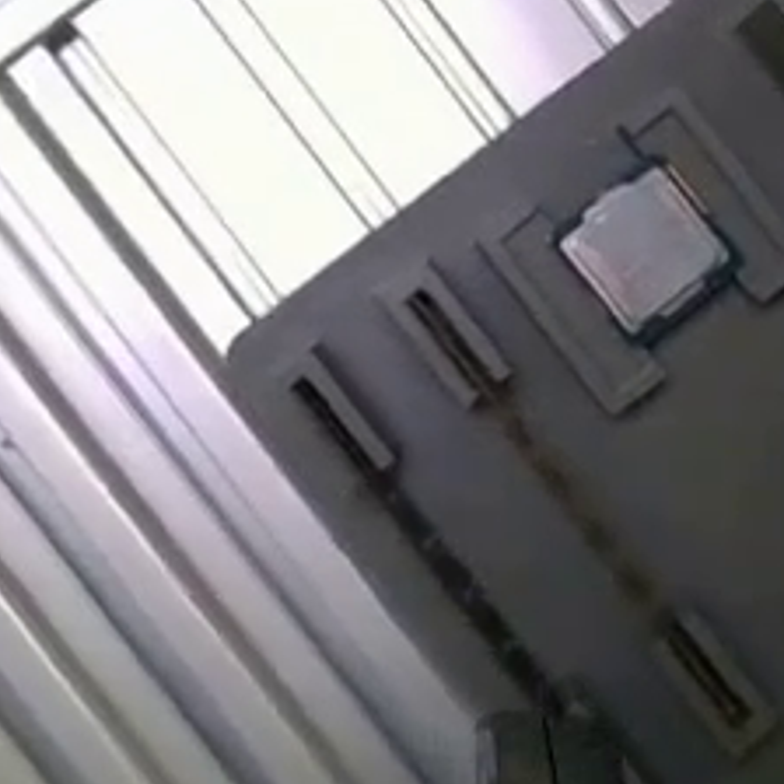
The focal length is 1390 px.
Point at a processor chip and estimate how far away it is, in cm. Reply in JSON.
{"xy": [642, 243], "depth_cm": 34.8}
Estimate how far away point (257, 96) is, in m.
0.365
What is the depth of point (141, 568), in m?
0.367
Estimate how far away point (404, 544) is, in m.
0.359
